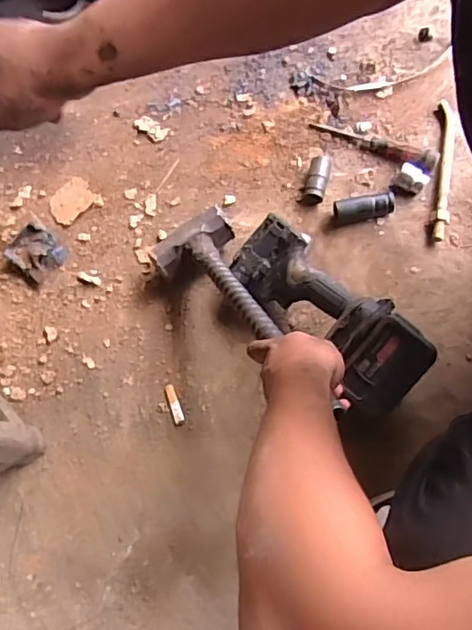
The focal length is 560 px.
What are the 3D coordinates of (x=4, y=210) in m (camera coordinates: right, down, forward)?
(-0.335, -0.147, 0.833)

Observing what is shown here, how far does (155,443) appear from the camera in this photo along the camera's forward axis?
0.70 m

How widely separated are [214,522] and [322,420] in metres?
0.36

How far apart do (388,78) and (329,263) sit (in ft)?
0.98

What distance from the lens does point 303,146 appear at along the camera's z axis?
2.715 feet

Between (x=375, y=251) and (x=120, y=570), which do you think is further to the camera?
(x=375, y=251)

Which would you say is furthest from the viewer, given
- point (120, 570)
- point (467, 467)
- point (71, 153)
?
point (71, 153)

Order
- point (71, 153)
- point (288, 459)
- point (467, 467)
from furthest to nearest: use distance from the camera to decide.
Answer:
point (71, 153) > point (288, 459) > point (467, 467)

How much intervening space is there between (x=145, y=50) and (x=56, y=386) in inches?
18.68

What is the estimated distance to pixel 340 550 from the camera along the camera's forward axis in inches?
9.41

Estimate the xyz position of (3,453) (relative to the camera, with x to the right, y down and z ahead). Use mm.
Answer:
(-273, 167, 654)

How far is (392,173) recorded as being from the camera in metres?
0.80

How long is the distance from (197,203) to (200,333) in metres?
0.20

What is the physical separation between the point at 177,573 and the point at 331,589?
484 millimetres

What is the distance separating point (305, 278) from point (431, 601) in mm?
515

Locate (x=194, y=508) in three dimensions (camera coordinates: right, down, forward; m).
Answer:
(-0.050, 0.238, 0.664)

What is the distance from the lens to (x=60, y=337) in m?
0.76

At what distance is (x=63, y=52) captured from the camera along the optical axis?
1.273ft

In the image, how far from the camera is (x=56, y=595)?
2.118ft

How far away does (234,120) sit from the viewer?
85.3cm

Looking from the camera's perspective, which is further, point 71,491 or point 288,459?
point 71,491

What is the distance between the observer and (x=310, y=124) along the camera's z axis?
2.740ft
